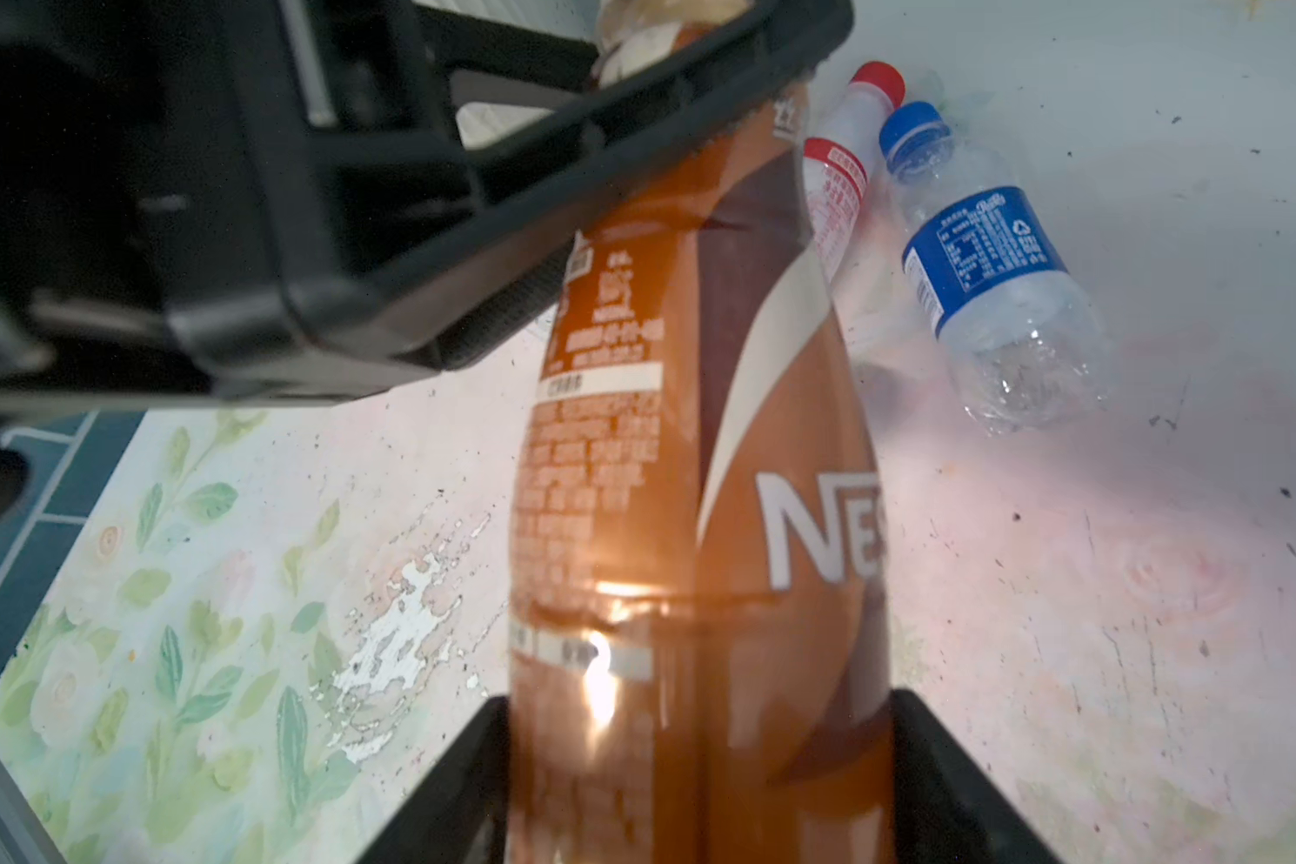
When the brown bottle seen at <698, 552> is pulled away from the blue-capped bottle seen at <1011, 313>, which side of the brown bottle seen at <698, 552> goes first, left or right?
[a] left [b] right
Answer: [a]
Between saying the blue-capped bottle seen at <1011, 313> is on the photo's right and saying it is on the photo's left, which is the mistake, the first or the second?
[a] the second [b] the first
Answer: [a]
